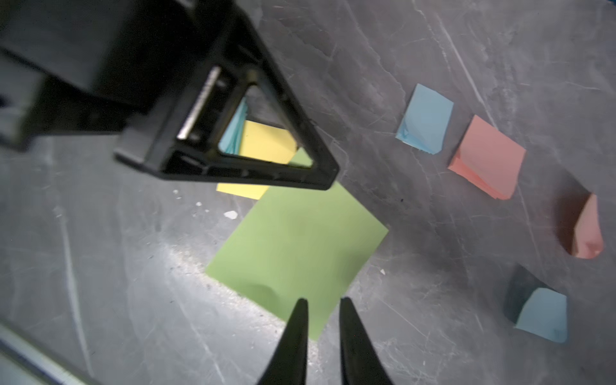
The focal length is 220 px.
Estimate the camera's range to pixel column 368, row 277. 9.3 in
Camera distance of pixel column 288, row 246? 4.5 in
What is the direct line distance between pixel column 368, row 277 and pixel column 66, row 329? 12.0 in
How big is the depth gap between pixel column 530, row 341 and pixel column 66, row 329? 1.3 in
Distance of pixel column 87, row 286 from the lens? 8.5 in
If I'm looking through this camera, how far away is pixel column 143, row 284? 8.6 in
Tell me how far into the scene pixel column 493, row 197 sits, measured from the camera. 9.9 in
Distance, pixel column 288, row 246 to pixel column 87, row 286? 9.7 in
